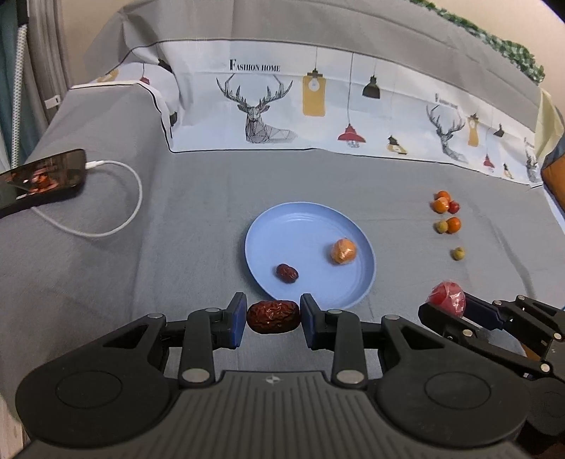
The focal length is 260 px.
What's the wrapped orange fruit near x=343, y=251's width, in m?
0.042
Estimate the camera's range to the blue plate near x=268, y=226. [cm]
41.3
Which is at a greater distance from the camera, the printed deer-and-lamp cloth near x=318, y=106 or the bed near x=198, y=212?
printed deer-and-lamp cloth
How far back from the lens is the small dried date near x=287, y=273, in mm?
357
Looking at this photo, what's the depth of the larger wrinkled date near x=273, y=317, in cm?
13.6
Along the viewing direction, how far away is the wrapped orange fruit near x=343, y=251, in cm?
37.6
